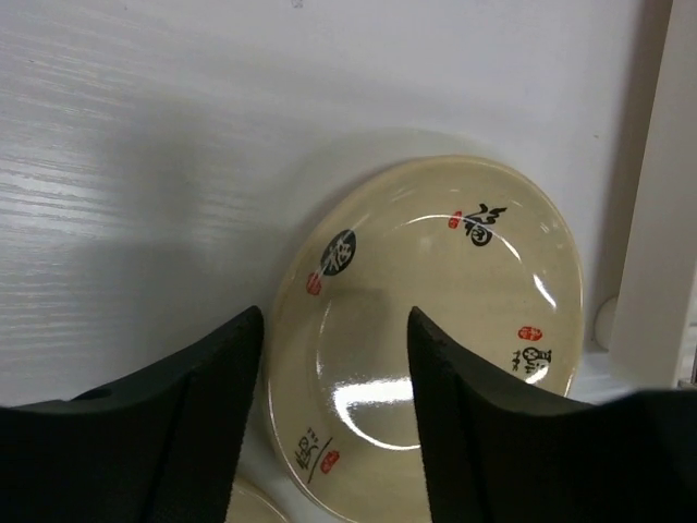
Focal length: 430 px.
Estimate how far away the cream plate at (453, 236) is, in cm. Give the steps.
True size ≈ 14.6 cm
Opposite edges: (282, 458), (553, 204)
Size in pixels = sqrt((553 - 282)^2 + (458 - 204)^2) = 371 px
Depth = focal length * true size / size in pixels = 430 * 14.6 / 371 = 16.9 cm
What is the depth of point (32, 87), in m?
0.113
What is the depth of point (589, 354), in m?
0.223
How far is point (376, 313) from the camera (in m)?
0.163
